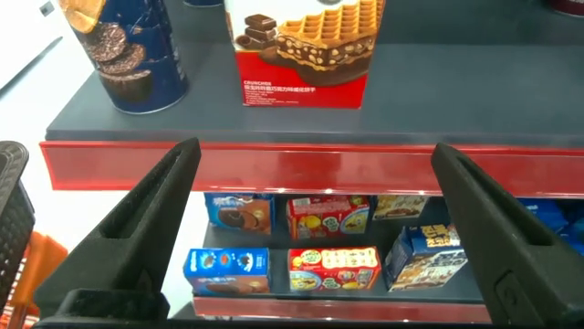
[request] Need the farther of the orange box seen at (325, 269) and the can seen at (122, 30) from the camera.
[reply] the orange box
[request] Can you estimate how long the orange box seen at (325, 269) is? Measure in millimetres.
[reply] 147 millimetres
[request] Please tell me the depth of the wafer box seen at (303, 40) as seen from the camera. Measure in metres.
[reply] 0.205 metres
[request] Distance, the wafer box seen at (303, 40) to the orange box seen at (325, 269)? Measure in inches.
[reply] 14.9 inches
